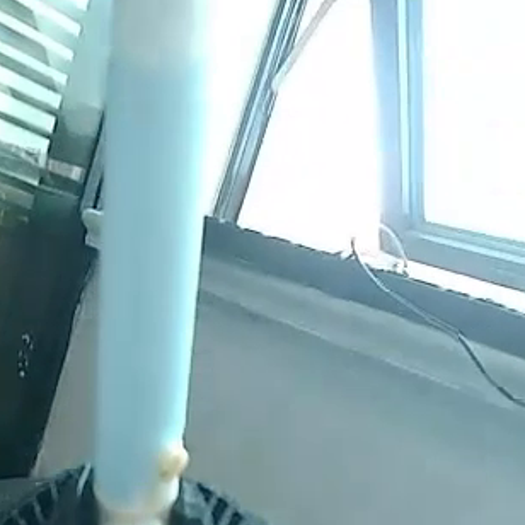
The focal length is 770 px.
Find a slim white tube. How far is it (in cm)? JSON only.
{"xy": [152, 191], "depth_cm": 9.9}
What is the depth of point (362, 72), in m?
0.92
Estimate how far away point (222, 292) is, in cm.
56.1
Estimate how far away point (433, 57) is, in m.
0.88
